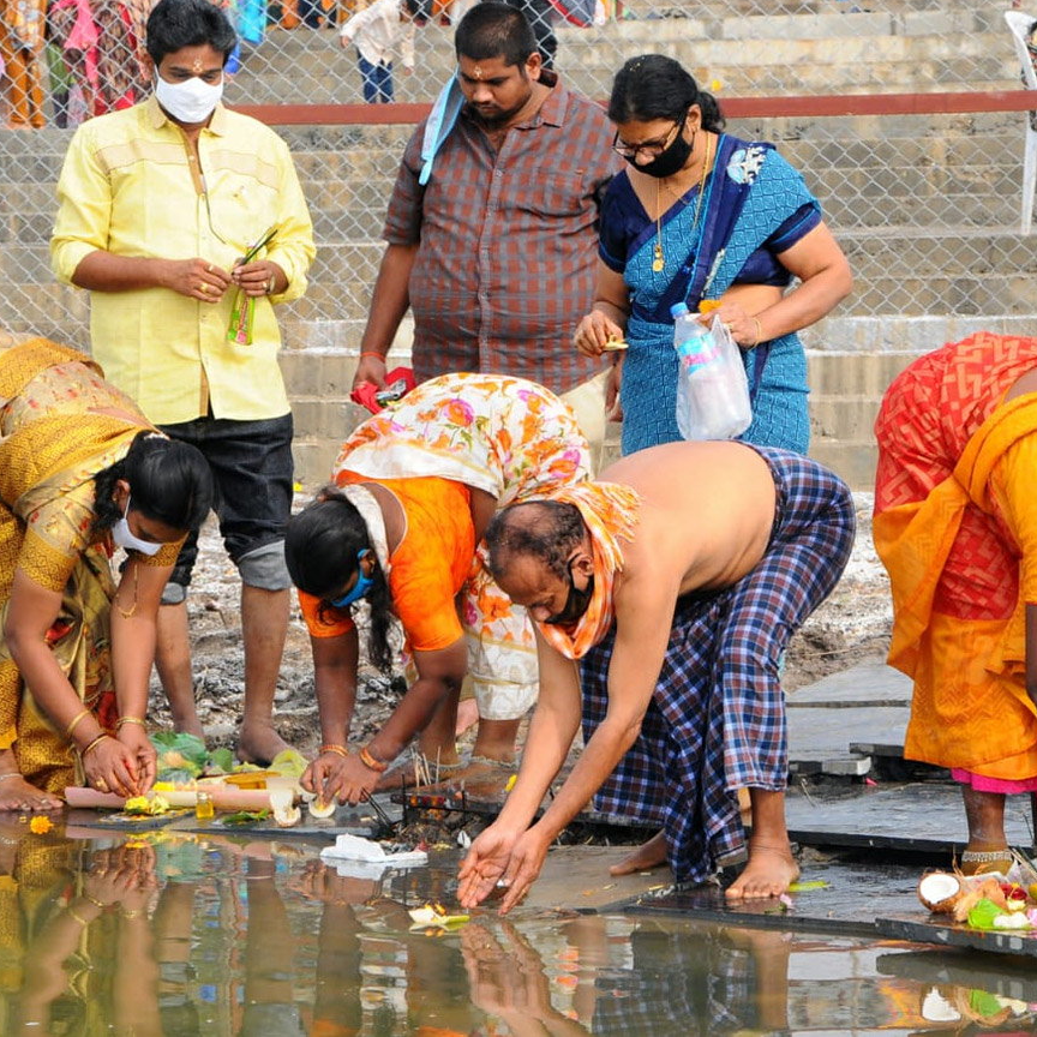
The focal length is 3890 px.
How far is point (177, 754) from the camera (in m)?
10.852
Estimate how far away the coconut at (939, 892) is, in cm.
737.1
